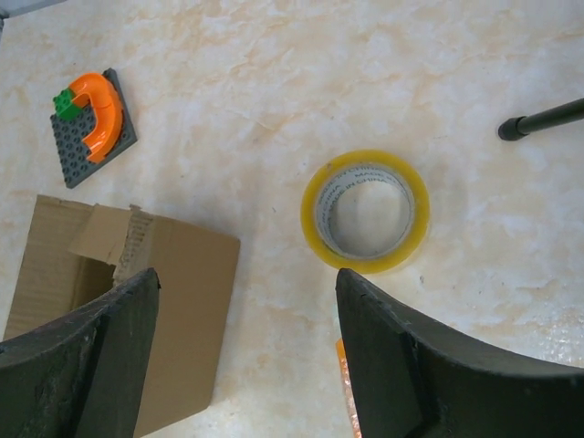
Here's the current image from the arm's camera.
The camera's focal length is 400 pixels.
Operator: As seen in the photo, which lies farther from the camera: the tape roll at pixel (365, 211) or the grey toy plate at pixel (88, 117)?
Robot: That would be the grey toy plate.
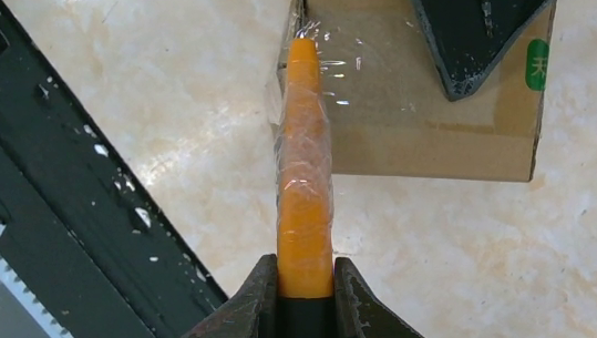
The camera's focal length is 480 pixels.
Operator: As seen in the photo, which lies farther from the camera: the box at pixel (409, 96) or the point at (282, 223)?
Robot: That would be the box at pixel (409, 96).
